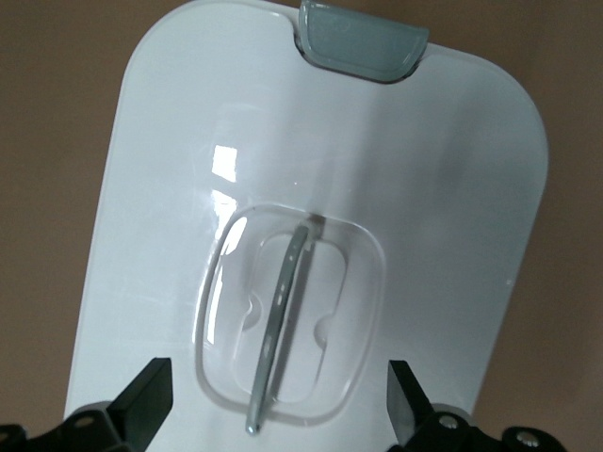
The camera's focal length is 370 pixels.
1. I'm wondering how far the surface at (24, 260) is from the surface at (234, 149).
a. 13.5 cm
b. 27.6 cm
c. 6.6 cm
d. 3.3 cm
b
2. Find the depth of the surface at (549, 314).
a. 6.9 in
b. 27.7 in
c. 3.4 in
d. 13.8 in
d
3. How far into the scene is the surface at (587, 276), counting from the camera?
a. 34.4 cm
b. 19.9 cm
a
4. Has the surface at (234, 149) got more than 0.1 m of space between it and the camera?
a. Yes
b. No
a
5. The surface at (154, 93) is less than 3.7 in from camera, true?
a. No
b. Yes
a
